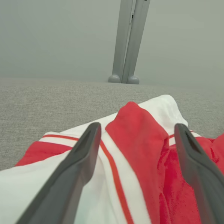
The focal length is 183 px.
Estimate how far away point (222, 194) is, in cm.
6.4
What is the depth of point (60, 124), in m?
0.203
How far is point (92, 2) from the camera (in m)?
0.468
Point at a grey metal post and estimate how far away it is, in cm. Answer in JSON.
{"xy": [133, 36], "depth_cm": 54.5}
